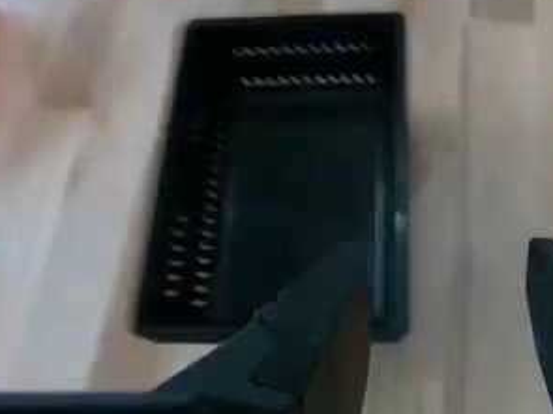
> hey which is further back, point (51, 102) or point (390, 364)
Point (51, 102)
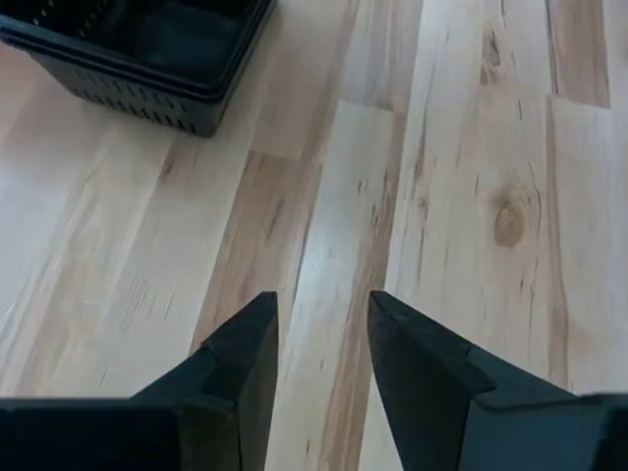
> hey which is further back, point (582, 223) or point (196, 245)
Point (582, 223)
